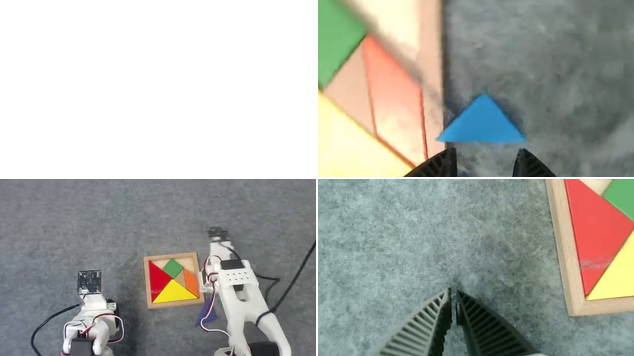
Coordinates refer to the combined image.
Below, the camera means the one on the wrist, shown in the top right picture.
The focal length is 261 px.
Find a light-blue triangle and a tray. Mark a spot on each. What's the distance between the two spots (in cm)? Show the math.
Light-blue triangle: pixel (482, 123), depth: about 13.8 cm
Tray: pixel (430, 46), depth: about 12.9 cm
Offset across the image: about 4.6 cm
Depth offset = 13.8 - 12.9 = 0.9 cm
Total distance = sqrt(offset across the image^2 + depth offset^2) = sqrt(4.6^2 + 0.9^2) = 4.7 cm
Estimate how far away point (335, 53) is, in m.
0.13
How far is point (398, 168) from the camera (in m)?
0.14
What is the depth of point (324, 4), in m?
0.12
